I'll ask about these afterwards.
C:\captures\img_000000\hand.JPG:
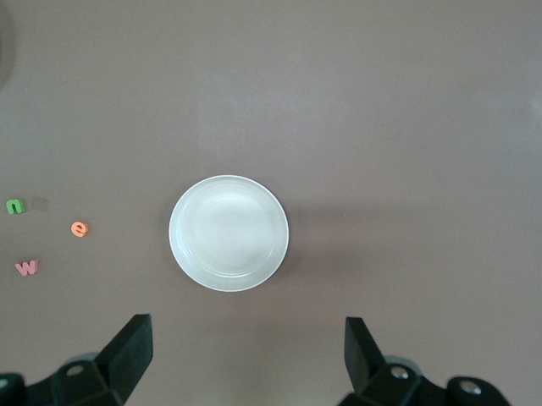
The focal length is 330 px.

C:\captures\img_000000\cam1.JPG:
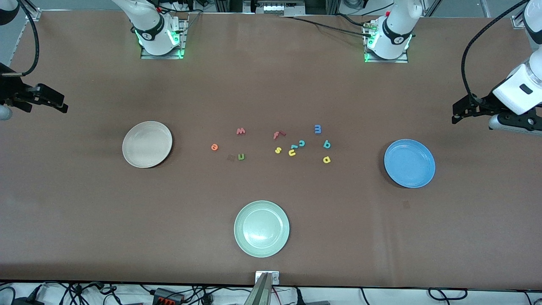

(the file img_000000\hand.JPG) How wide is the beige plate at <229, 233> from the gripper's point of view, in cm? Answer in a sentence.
The beige plate at <229, 233> has a width of 20.0 cm.

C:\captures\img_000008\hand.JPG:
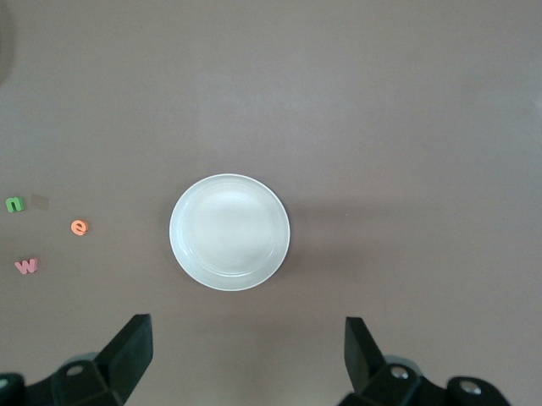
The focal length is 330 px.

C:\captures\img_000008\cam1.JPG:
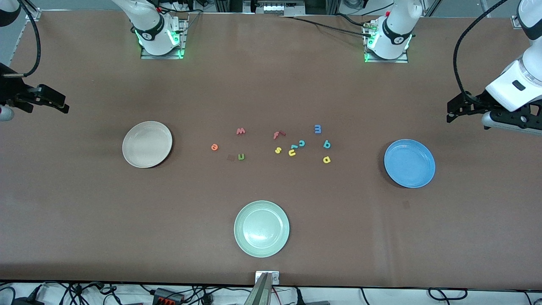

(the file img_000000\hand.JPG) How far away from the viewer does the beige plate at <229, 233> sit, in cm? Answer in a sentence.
In camera coordinates, the beige plate at <229, 233> has a depth of 56.2 cm.

